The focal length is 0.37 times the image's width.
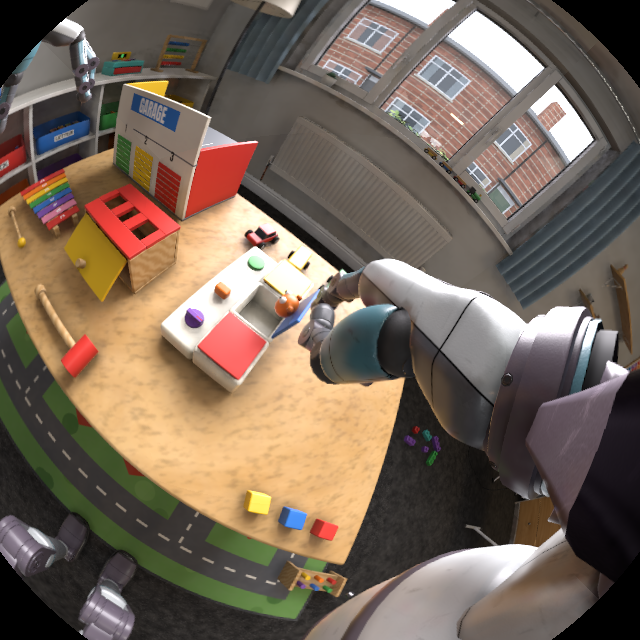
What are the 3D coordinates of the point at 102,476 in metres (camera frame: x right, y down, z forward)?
(-0.737, 0.530, 0.433)

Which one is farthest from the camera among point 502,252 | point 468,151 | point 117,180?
point 502,252

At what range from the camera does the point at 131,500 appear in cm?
45.2

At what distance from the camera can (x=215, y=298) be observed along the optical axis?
0.415 meters

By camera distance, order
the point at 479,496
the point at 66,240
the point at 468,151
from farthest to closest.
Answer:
1. the point at 479,496
2. the point at 468,151
3. the point at 66,240

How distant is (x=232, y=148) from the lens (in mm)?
440

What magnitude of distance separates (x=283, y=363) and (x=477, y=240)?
1.415 metres

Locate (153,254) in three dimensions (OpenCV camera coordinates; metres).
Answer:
(-0.298, -0.117, 0.343)

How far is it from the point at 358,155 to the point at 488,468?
2655 millimetres

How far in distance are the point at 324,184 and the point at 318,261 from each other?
890 millimetres

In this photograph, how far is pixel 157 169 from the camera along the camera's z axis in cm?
41.1

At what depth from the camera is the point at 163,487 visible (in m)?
0.245

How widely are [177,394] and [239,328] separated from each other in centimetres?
15.8

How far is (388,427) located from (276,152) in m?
1.690

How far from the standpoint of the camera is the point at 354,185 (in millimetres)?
1236

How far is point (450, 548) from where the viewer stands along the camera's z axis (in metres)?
0.899

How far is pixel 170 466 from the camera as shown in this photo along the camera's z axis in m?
0.269

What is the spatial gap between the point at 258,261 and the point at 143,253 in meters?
0.249

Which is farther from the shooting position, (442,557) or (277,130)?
(277,130)

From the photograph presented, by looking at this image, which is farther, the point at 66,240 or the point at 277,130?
the point at 277,130

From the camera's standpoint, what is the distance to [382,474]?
1007mm

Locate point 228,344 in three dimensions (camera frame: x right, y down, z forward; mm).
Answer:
(-146, 39, 360)
